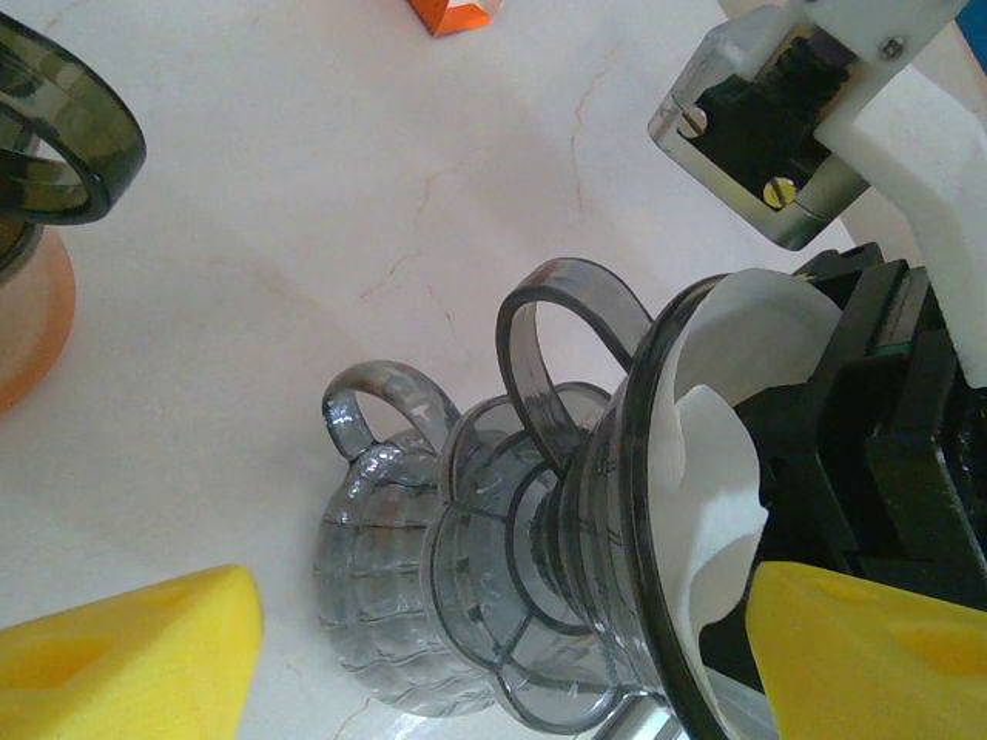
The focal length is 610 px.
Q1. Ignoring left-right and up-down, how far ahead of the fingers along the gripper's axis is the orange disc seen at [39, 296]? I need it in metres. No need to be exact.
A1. 0.12

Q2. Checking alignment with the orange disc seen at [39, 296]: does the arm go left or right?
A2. left

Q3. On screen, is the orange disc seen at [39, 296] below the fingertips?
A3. no

